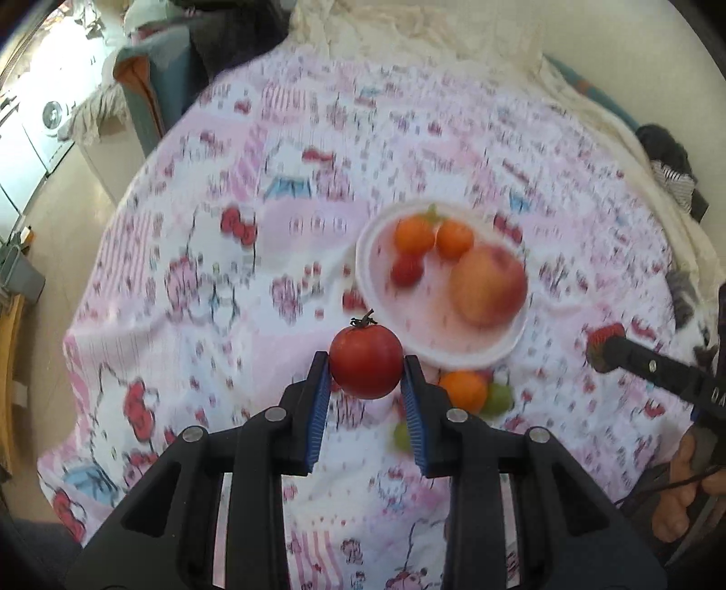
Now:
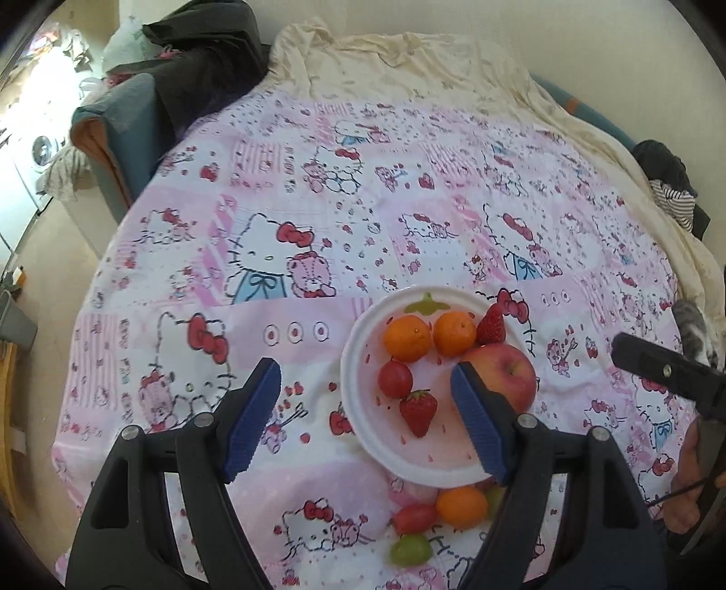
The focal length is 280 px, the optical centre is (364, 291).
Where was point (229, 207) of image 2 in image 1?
[260, 132]
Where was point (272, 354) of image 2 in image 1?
[296, 241]
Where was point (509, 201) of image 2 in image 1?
[509, 152]
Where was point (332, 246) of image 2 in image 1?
[351, 165]
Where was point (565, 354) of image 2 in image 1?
[557, 280]
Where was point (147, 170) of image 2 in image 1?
[181, 106]
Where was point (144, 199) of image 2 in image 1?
[184, 122]
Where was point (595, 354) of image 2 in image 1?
[585, 288]
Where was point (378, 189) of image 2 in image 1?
[391, 128]
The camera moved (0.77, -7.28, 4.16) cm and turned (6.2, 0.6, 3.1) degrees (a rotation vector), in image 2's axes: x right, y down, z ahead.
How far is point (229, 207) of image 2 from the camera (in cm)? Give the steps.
Match in image 1: (260, 132)
Lens distortion: too large to triangulate
Depth ≈ 30.7 cm
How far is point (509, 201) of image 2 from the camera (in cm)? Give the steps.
Match in image 1: (509, 152)
Lens distortion: too large to triangulate
Depth ≈ 41.3 cm
